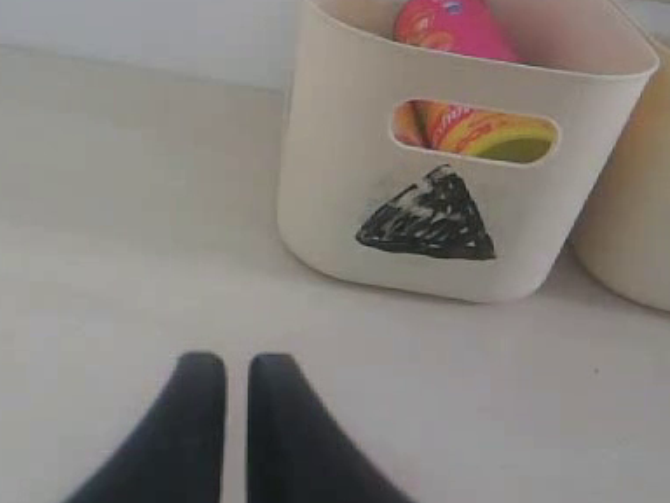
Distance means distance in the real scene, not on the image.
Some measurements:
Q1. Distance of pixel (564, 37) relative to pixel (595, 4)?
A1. ~0.035 m

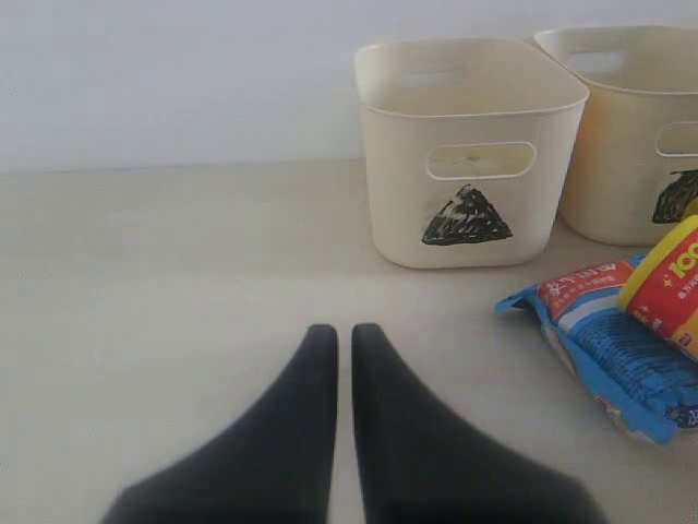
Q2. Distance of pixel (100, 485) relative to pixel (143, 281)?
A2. ~0.195 m

